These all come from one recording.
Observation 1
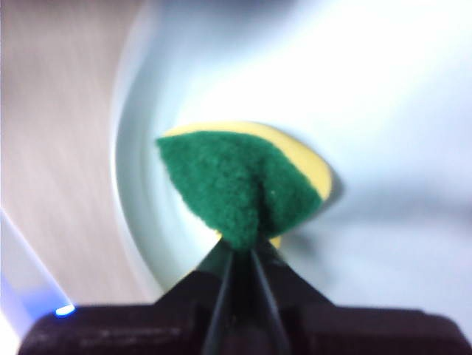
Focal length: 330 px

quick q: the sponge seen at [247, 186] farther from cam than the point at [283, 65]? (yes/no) no
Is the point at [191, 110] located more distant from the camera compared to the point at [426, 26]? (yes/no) yes
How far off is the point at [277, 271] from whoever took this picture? Depth: 10 centimeters.
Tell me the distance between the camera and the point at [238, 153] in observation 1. Roughly 16 centimeters from the viewpoint.
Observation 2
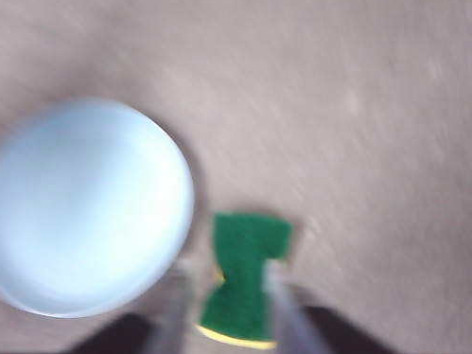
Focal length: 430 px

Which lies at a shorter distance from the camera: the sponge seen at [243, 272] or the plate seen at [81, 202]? The sponge is closest.
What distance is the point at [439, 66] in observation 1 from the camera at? Its depth is about 17 centimeters.
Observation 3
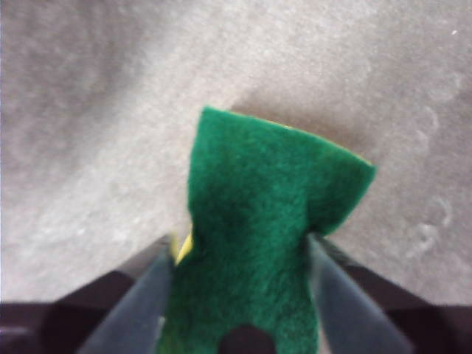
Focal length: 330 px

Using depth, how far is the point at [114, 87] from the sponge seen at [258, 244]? Estimated: 10 centimeters.
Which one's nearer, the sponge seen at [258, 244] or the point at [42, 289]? Should be the sponge seen at [258, 244].
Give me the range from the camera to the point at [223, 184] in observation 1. 15 centimeters from the camera.
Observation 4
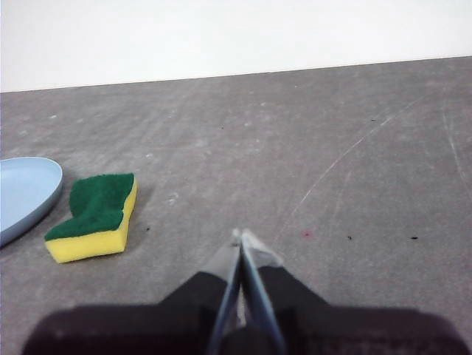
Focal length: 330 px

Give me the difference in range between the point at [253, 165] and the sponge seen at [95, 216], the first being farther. The gap is 11 centimeters.
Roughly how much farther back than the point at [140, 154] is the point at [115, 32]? Something like 27 centimeters.
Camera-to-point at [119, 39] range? Its depth is about 76 centimeters.
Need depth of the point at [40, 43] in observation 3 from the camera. I'd estimate 16 centimeters.
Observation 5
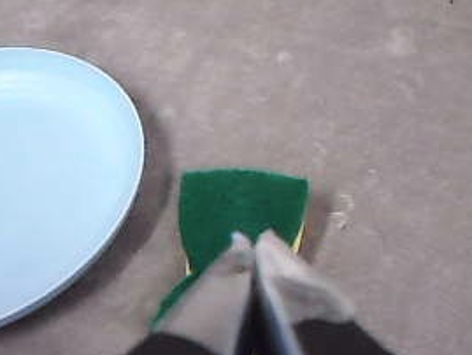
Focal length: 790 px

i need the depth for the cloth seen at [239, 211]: Its depth is about 39 centimeters.
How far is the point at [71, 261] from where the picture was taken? It's roughly 42 centimeters from the lens.
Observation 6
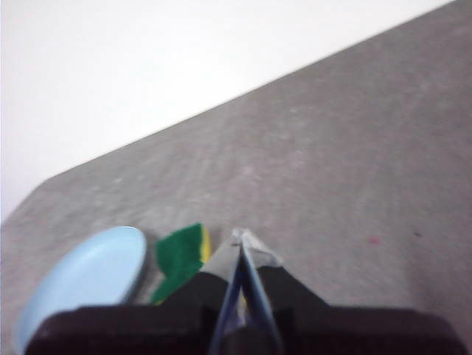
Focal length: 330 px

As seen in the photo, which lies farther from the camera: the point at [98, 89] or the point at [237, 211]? Probably the point at [98, 89].
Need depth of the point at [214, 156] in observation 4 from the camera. The point at [214, 156] in observation 4 sits about 45 centimeters away.
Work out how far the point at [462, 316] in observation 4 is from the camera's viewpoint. Roughly 22 centimeters.
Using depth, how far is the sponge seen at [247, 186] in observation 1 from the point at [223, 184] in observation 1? About 1 centimeter apart.
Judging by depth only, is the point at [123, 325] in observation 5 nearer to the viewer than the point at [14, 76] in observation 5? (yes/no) yes
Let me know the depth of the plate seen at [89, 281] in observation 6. Looks like 48 centimeters.
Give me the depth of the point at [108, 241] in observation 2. The depth is 38 centimeters.
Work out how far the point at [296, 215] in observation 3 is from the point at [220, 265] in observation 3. approx 3 centimeters
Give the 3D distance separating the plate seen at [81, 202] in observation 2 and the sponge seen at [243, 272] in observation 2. 17 centimeters
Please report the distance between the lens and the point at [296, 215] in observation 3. Around 12 centimeters.
